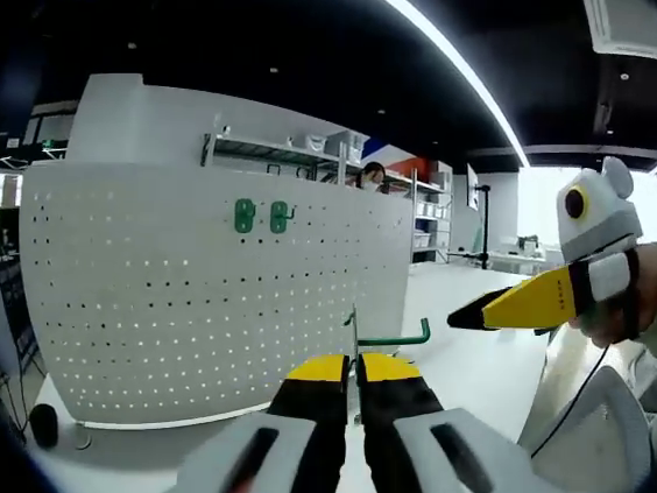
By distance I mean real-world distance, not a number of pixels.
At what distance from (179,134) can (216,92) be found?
686mm

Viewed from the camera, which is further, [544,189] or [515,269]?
[544,189]

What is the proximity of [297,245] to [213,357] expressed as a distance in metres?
0.204

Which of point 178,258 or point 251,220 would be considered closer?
point 178,258

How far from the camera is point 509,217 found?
176.68 inches

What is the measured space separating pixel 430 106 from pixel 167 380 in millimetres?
3852

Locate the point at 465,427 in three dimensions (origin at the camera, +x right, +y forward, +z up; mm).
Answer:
(35, 45, -49)

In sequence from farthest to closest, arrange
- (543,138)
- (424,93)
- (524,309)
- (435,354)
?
(543,138), (424,93), (435,354), (524,309)

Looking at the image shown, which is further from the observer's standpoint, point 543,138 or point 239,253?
point 543,138

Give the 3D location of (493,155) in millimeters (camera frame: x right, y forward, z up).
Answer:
(3606, 4287, 1999)

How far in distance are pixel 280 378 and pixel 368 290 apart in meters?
0.229

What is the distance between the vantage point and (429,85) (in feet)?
7.956

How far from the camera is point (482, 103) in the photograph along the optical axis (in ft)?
8.468

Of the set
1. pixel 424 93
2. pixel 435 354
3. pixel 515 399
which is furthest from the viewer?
pixel 424 93

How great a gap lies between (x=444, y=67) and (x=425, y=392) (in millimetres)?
3074

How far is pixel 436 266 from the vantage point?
1860 mm

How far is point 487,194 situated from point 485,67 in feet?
5.118

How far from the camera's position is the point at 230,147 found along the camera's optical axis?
7.371 ft

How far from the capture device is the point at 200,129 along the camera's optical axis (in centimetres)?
227.8

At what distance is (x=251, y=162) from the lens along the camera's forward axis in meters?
2.716

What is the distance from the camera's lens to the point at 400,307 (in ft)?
1.747

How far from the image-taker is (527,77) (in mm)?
1653

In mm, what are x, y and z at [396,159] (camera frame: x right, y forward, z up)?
(1281, 4368, 1664)
